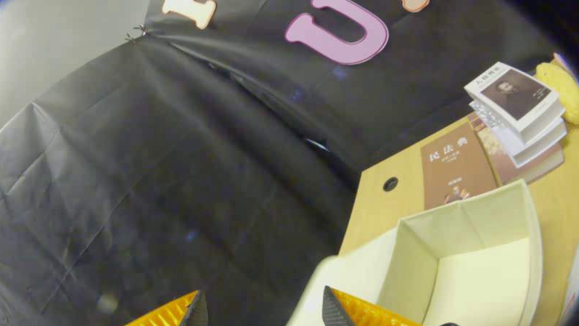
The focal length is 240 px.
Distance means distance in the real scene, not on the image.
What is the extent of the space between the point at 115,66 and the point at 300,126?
0.919 meters

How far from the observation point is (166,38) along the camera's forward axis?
3.103 feet

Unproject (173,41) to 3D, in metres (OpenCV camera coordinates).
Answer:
(-0.536, -0.733, 0.942)

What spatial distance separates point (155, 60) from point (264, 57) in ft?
1.663

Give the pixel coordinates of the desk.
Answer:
(570, 199)

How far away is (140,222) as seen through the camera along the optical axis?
0.577m

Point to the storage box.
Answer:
(469, 271)

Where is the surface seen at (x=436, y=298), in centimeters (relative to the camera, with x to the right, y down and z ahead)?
(26.0, 24.1, 28.0)

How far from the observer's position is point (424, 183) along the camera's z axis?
51.5 cm

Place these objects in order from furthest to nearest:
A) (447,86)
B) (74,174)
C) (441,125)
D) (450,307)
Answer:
(441,125) > (447,86) > (74,174) > (450,307)

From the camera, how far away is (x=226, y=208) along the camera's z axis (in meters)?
0.718

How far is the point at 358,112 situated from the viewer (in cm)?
88.4

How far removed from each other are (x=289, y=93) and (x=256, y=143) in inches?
11.23

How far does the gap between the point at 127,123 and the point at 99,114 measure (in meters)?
0.142

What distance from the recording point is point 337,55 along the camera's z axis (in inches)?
30.24

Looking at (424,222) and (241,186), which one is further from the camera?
(241,186)

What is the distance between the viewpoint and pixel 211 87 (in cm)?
91.3

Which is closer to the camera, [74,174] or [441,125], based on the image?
[74,174]

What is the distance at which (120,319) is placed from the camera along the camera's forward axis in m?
0.395
